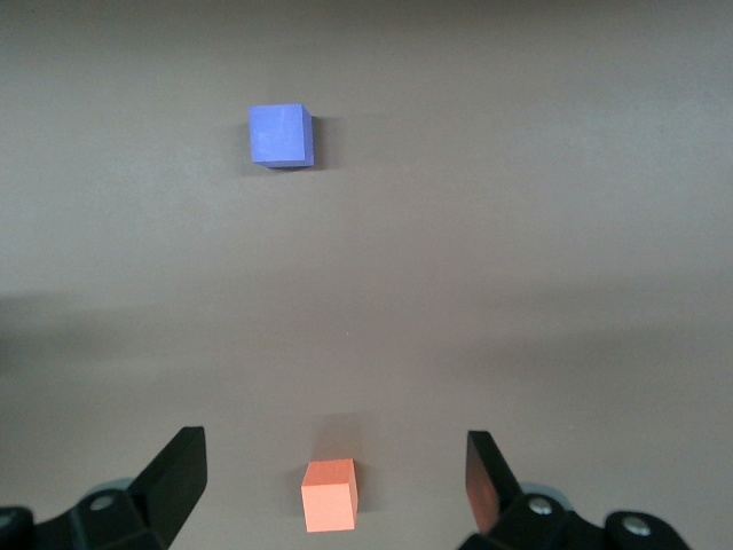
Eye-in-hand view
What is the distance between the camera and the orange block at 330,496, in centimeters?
Around 54.4 centimeters.
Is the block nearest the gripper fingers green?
No, the block nearest the gripper fingers is orange.
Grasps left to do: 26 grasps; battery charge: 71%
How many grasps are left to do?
There are 26 grasps left to do.
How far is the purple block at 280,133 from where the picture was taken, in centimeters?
Around 48.2 centimeters.
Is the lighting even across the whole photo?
No, it is soft but uneven, with the top edge darker than the middle.
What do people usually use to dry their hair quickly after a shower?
A hair dryer
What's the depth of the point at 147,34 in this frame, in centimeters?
Around 53.2 centimeters.
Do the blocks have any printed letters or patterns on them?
No, their visible faces are plain, with no letters or patterns.
